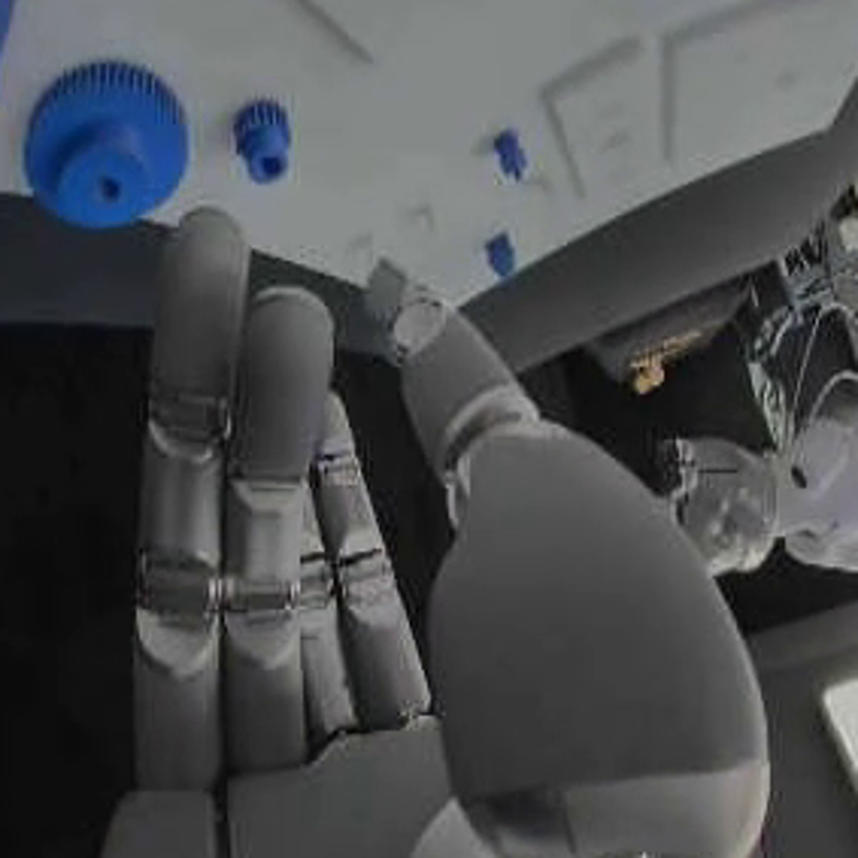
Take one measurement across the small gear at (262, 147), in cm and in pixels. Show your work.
Physical size ≈ 2.6 cm
Opposite edges: (262, 101), (262, 183)
Size in the image = 183 - 101 = 82 px
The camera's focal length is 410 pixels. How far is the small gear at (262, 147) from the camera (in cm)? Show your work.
Distance = focal length · physical size / size in the image = 410 · 2.6 / 82 = 13.0 cm
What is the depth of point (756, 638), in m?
2.174
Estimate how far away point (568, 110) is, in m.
0.160
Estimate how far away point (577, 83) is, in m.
0.148
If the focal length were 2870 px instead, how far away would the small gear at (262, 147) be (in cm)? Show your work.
Distance = focal length · physical size / size in the image = 2870 · 2.6 / 82 = 91.0 cm
